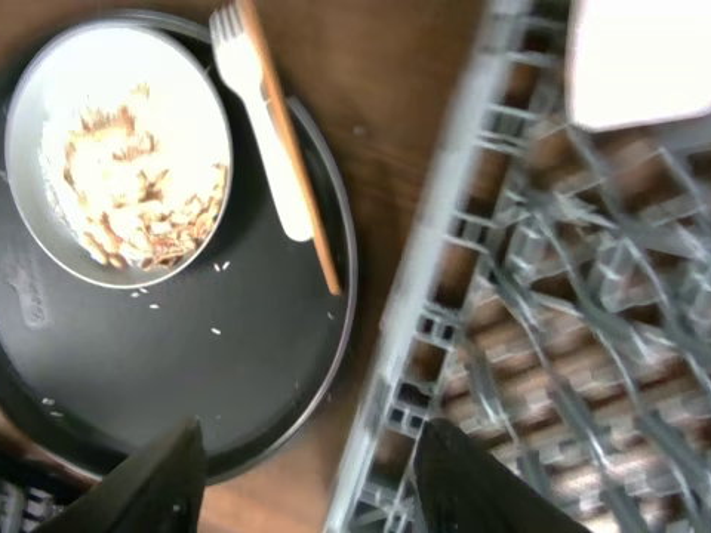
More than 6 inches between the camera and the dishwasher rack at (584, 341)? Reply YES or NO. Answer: YES.
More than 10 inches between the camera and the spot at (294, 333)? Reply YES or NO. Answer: YES.
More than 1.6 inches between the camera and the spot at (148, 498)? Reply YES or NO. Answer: YES.
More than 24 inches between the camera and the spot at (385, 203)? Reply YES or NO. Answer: NO.
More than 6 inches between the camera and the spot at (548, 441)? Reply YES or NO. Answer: YES.
